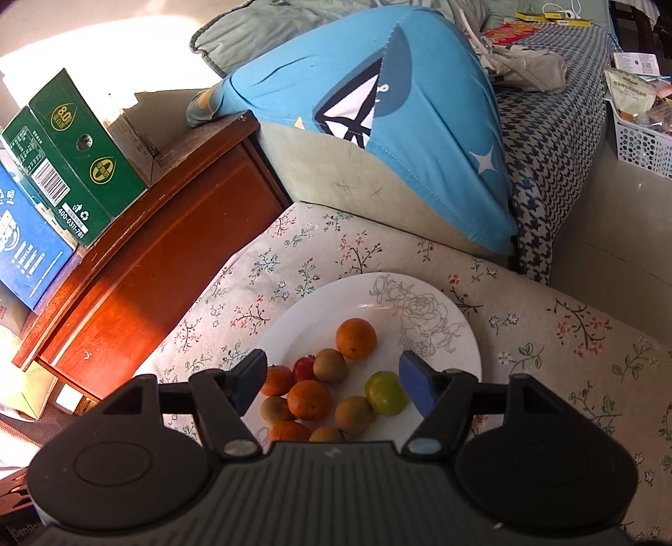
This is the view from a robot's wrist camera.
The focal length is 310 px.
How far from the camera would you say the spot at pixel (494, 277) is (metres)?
Approximately 0.236 m.

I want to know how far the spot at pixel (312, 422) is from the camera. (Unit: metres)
The depth is 0.225 m.

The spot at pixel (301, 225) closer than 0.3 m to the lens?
no

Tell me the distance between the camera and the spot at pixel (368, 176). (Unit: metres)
Looks like 0.294 m.

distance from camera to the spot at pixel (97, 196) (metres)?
Maybe 0.274 m.

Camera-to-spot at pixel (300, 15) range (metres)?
Roughly 0.515 m.

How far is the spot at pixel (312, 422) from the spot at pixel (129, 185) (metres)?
About 0.317 m apart.

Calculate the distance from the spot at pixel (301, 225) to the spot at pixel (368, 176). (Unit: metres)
Estimated: 0.142 m.

